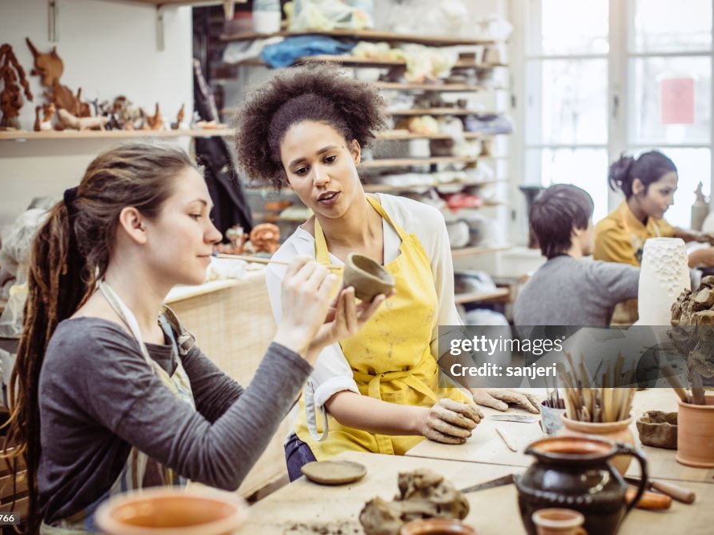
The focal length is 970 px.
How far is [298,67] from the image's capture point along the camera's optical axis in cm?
263

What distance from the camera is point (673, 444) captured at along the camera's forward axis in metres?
1.87

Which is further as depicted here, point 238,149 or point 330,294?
point 238,149

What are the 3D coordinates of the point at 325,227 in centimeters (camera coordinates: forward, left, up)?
(241, 8, 10)

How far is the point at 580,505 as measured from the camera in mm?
1220

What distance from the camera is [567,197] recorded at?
3630mm

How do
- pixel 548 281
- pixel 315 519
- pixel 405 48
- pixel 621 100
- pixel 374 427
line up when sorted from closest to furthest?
pixel 315 519
pixel 374 427
pixel 548 281
pixel 405 48
pixel 621 100

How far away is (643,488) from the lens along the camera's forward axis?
51.0 inches

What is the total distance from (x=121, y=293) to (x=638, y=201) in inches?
130

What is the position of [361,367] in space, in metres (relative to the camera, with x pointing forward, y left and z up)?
(2.34, -0.01, -0.24)

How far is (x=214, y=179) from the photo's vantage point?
5.01 m

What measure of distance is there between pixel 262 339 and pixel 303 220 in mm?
1298

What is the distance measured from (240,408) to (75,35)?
10.2 ft

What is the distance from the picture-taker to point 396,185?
5609 millimetres

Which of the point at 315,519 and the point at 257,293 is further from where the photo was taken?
the point at 257,293

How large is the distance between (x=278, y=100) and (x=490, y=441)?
1046 mm

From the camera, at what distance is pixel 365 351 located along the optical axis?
2322mm

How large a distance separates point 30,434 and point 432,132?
4.33 m

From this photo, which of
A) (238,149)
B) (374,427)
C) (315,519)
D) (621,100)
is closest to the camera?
(315,519)

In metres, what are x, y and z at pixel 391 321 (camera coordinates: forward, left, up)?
(2.34, -0.08, -0.13)

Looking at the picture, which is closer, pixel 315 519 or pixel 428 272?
pixel 315 519

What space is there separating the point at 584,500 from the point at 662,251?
4.59 feet

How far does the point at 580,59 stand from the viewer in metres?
6.94
